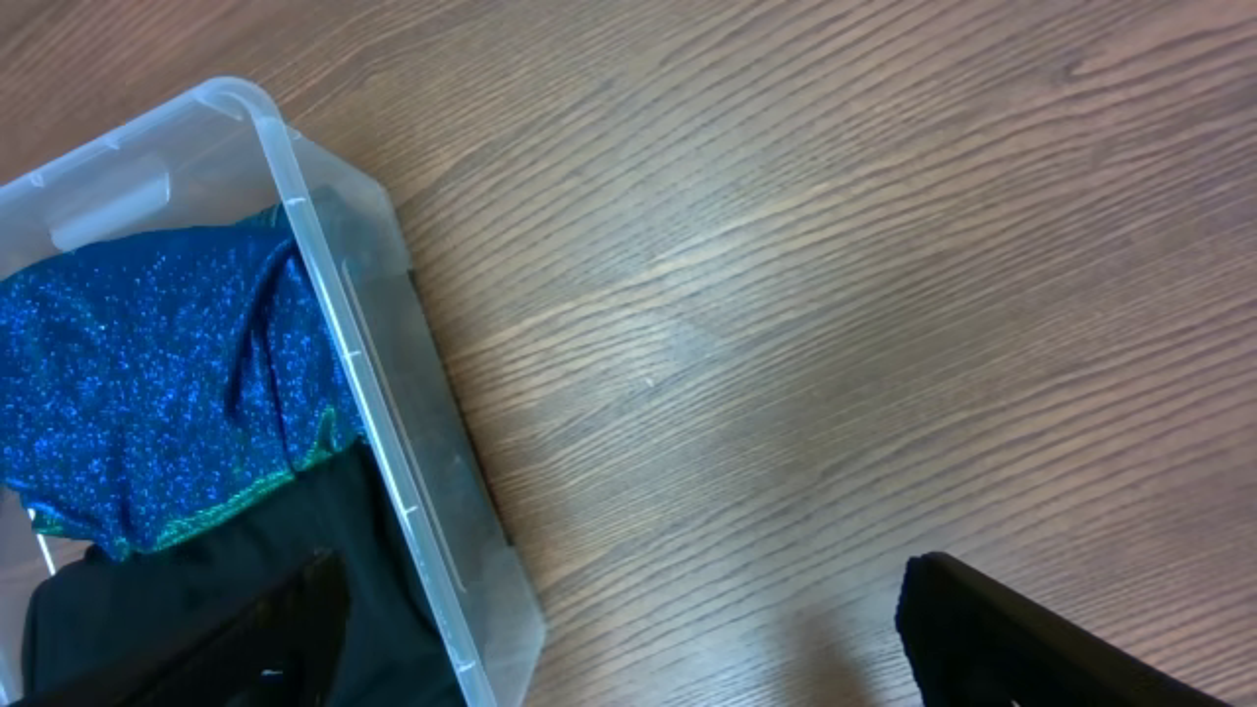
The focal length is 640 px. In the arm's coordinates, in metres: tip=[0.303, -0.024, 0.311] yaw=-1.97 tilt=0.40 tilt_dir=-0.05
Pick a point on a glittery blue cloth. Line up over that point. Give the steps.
Glittery blue cloth: at (177, 399)
Going straight down, the gripper lands at: (696, 377)
Gap right in the image ≈ -0.273 m
Gap up in the image ≈ -0.007 m
Image right, in the arm's axes = (cos(yaw), sin(yaw)) = (cos(-1.97), sin(-1.97)) = (-0.389, -0.921)
Image up, in the arm's axes = (-sin(yaw), cos(yaw)) = (0.921, -0.389)
Move = gap right · image right + gap up · image up = -0.273 · (-0.389, -0.921) + (-0.007) · (0.921, -0.389) = (0.100, 0.254) m
Goal = tip + move = (0.303, -0.024) + (0.100, 0.254) = (0.403, 0.230) m
Distance to move = √(0.100² + 0.254²) = 0.273 m
Lined up already (within 0.02 m)? 0.273 ≥ 0.02, so no
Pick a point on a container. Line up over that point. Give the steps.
Container: at (207, 160)
Going straight down, the gripper lands at: (696, 377)
Gap right in the image ≈ -0.278 m
Gap up in the image ≈ 0.128 m
Image right, in the arm's axes = (cos(yaw), sin(yaw)) = (cos(-1.97), sin(-1.97)) = (-0.389, -0.921)
Image up, in the arm's axes = (-sin(yaw), cos(yaw)) = (0.921, -0.389)
Move = gap right · image right + gap up · image up = -0.278 · (-0.389, -0.921) + 0.128 · (0.921, -0.389) = (0.226, 0.206) m
Goal = tip + move = (0.303, -0.024) + (0.226, 0.206) = (0.529, 0.182) m
Distance to move = √(0.226² + 0.206²) = 0.306 m
Lined up already (within 0.02 m)? 0.306 ≥ 0.02, so no
